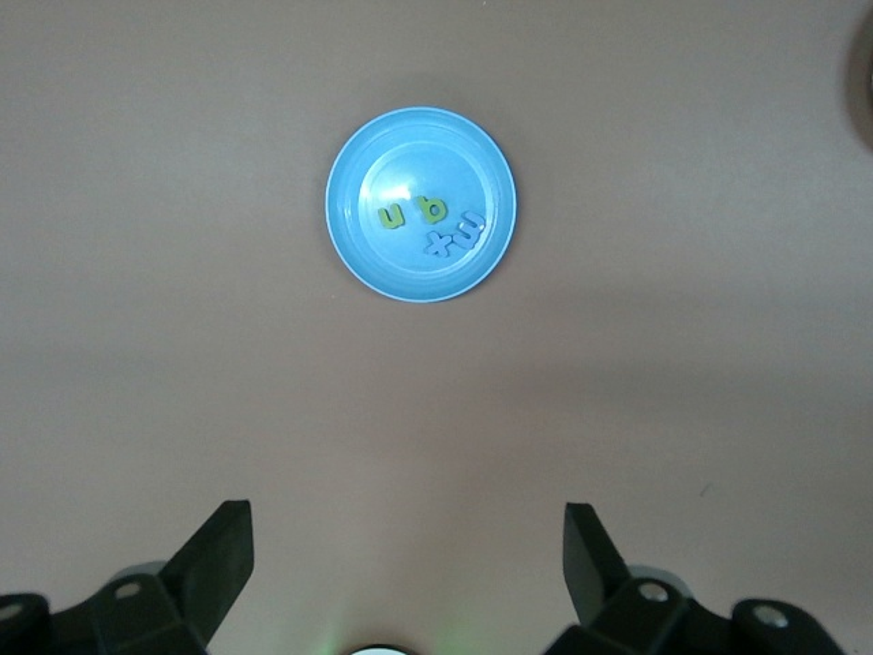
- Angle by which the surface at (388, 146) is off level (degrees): 16
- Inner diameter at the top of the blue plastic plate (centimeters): 18.6
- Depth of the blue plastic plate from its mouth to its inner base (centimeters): 1.6
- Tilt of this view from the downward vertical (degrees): 11
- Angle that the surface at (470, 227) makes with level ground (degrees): 6
